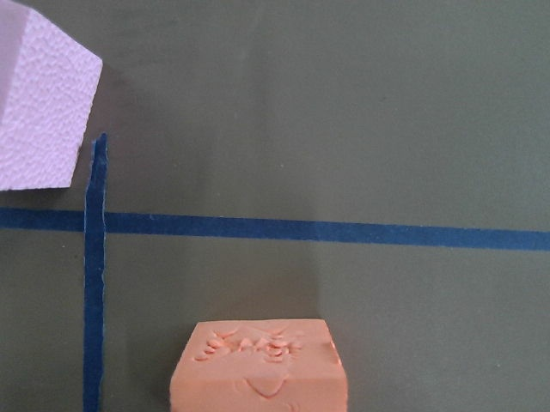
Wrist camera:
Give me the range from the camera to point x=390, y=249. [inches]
7.8

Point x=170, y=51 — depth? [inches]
7.3

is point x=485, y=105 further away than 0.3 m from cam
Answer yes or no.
No.

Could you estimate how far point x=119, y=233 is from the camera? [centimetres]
19.1

